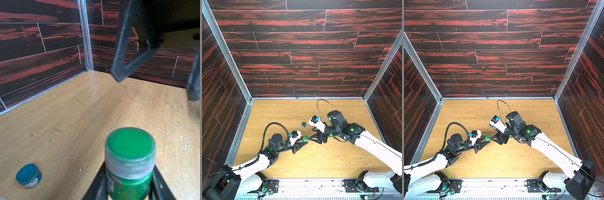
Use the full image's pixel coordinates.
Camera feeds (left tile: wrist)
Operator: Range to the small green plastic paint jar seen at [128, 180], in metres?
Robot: about 0.059 m
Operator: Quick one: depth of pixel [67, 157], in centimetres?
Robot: about 31.0 cm
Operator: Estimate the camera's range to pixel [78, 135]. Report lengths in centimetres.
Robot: about 36.3 cm
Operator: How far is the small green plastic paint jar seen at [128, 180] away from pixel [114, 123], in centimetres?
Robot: about 32.9 cm
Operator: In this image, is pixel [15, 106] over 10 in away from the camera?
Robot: yes
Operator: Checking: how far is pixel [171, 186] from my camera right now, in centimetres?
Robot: about 21.3 cm
